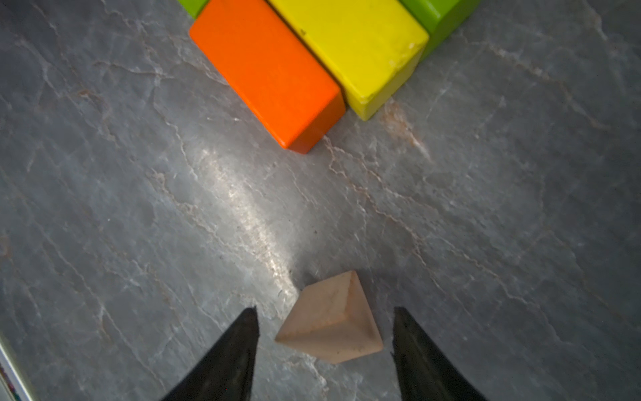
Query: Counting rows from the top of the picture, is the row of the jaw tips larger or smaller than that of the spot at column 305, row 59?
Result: The row number is larger for the jaw tips.
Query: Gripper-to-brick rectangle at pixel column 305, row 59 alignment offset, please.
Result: Translate 7 mm left and 92 mm up.
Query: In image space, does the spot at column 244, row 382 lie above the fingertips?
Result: No.
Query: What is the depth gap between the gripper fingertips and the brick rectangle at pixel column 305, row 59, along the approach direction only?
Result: About 30 mm.
